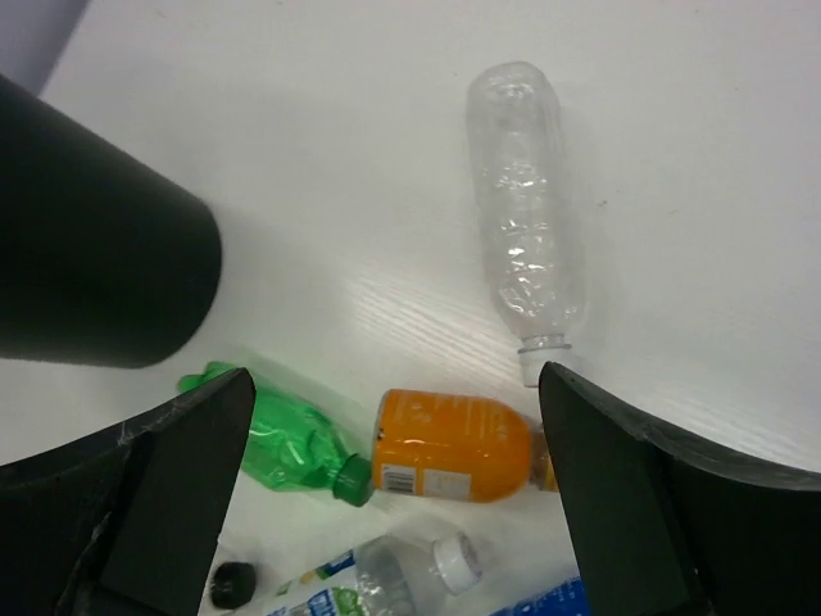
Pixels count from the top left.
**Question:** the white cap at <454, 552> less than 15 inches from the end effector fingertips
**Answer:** Yes

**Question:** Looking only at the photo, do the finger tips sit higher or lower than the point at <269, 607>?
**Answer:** Higher

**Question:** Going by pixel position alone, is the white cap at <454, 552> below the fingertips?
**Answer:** Yes

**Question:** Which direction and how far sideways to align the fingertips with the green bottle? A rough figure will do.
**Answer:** Left 3 inches

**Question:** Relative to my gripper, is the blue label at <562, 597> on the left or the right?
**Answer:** Right

